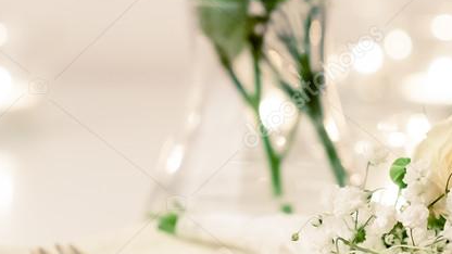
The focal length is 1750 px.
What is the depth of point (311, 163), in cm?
83.0
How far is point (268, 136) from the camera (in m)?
0.826
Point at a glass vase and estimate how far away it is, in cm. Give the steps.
Position in the image: (254, 115)
Edge pixels: (229, 211), (281, 4)
Span in the image = √((281 - 229)² + (211 - 4)²) = 213 px
Actual span ≈ 10.0 cm
Depth = focal length · actual span / span in the image = 1750 · 10.0 / 213 = 82.2 cm
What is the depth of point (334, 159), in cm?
83.0
